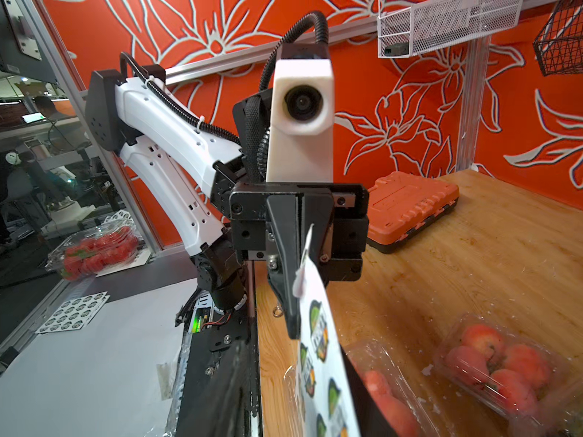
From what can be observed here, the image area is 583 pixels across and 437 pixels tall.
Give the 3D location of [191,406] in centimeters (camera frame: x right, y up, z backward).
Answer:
(-14.3, -25.0, -35.1)

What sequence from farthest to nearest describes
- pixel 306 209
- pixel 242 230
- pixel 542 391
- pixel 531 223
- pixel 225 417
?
1. pixel 531 223
2. pixel 542 391
3. pixel 242 230
4. pixel 306 209
5. pixel 225 417

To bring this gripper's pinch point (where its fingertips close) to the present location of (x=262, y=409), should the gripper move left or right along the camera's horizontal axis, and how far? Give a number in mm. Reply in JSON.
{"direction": "left", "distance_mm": 37}

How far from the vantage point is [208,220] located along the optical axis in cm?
41.0

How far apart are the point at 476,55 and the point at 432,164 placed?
295mm

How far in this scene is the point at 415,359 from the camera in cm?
35.1

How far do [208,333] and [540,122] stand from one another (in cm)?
86.6

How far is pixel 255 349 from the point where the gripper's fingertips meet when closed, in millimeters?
354

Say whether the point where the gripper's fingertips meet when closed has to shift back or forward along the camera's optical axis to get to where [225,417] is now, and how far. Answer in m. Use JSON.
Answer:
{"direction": "back", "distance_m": 0.029}

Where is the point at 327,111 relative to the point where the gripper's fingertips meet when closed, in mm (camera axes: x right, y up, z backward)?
(25, 113, -61)

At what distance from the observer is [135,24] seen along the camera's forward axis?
1.753ft

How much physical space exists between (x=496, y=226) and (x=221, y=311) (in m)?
0.606

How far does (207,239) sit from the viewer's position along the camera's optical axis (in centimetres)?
40.5

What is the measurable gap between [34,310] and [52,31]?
62.3 centimetres

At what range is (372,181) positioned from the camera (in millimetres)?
817

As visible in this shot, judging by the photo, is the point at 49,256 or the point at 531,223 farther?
the point at 49,256

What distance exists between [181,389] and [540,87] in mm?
934

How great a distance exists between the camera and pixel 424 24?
0.499 meters

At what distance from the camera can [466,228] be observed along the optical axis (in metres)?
0.559

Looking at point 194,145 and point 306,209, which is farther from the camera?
point 194,145

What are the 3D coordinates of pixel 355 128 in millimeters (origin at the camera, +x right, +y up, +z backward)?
(190, 252, -731)

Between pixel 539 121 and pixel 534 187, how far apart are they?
0.501ft

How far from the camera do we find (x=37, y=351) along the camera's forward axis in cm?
49.6

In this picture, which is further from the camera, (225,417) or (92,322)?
(92,322)

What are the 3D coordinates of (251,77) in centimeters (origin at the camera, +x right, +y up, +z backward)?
(-10.3, 34.1, -62.1)

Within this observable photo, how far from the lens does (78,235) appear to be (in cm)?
74.0

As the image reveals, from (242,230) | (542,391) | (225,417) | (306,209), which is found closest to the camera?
(225,417)
